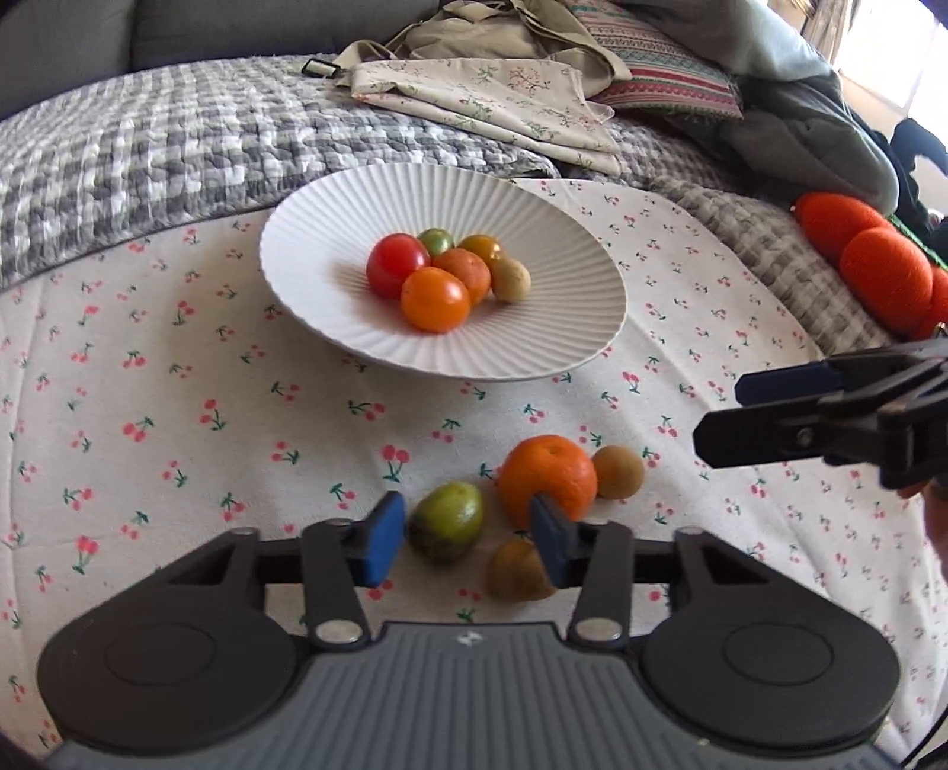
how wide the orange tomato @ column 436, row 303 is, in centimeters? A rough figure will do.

4 cm.

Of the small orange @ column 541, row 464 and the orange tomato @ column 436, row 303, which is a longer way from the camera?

The orange tomato.

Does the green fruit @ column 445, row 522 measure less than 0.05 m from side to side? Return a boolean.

True

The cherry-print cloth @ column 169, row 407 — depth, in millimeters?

181 mm.

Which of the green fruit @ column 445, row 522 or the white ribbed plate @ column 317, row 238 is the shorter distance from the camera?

The green fruit.

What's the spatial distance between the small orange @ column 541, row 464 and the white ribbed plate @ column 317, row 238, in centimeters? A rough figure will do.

18 cm.

